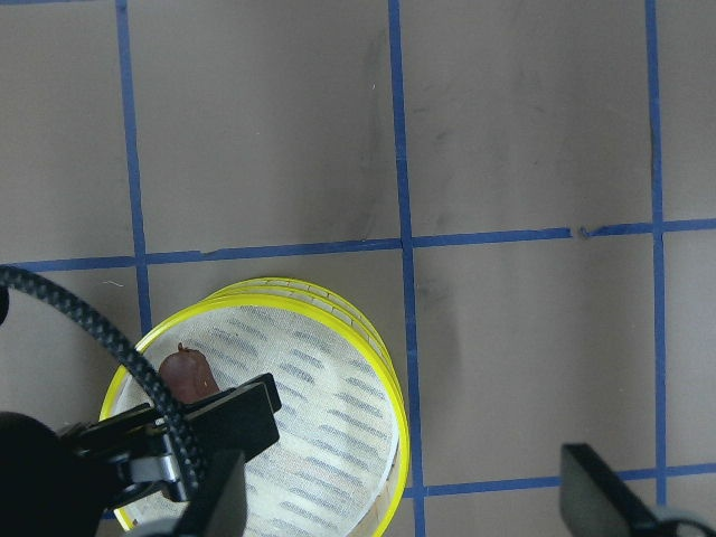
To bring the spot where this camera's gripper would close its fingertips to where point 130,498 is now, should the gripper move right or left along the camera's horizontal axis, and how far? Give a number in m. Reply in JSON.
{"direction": "left", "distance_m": 0.107}

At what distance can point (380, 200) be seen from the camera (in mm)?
475

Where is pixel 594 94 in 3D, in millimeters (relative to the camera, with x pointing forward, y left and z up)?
(475, -212, 157)

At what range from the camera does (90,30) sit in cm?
45.7

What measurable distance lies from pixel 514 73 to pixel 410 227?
16.9cm

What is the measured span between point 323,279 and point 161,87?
22.5cm

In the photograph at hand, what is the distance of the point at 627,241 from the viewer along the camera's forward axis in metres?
0.48

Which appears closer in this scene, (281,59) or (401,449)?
(401,449)

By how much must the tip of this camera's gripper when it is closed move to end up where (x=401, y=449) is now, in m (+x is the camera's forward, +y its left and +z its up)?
(0.225, -0.016, -0.077)

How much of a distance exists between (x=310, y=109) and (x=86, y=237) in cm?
23.5

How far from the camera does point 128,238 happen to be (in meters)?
0.47

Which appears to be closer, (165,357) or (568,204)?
(165,357)

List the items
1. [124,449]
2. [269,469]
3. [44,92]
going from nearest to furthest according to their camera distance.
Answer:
[124,449] < [269,469] < [44,92]

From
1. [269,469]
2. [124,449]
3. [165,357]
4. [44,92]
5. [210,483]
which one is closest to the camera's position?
[210,483]

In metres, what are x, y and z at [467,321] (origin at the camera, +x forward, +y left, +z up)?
(0.486, -0.096, -0.053)

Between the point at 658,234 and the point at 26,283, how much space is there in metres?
0.50

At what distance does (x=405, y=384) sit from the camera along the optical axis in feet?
1.60

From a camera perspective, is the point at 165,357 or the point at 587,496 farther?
the point at 165,357

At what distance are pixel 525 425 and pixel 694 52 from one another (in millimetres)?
383

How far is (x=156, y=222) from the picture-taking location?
0.47 metres

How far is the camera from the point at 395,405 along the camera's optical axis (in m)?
0.38

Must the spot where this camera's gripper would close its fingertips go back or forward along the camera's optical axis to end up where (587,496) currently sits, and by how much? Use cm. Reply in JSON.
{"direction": "back", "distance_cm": 3.2}

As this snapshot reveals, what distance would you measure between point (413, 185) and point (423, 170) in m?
0.02

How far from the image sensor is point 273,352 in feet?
1.30

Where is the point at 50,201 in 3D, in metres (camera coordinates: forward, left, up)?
(0.466, 0.284, 0.057)

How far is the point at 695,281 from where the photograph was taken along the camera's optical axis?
490 mm

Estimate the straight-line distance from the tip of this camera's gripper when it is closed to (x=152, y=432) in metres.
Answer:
0.12
